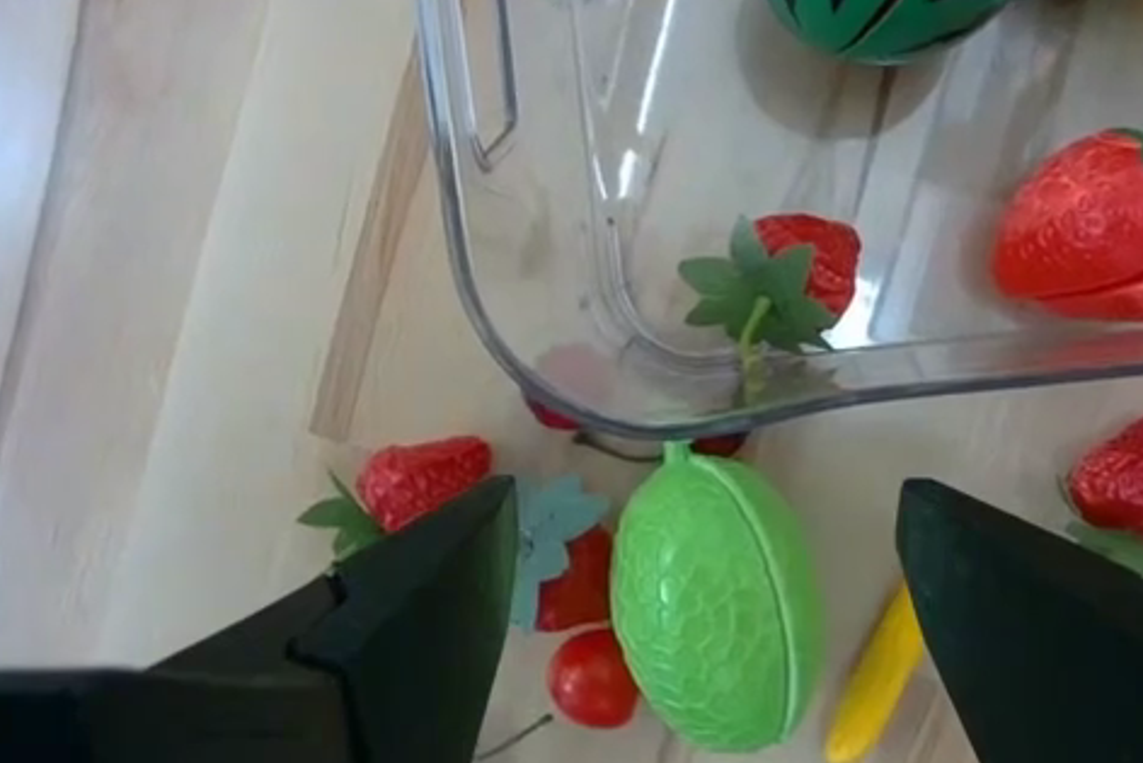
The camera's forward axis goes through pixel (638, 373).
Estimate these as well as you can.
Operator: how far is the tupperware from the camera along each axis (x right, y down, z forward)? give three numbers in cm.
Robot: (0.2, -7.0, 21.7)
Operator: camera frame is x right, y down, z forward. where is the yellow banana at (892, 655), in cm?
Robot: (6.6, 7.3, 20.3)
